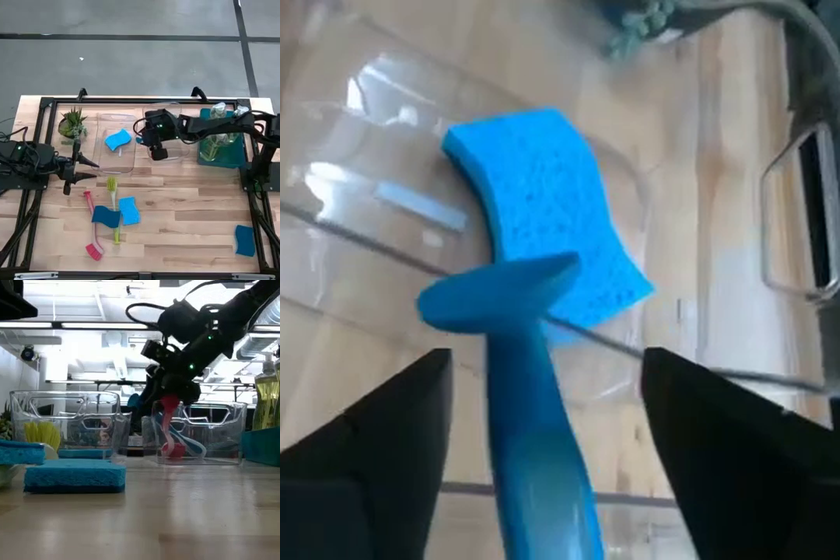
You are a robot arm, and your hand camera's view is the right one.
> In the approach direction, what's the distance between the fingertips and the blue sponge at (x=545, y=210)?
I'd say 12.5 cm.
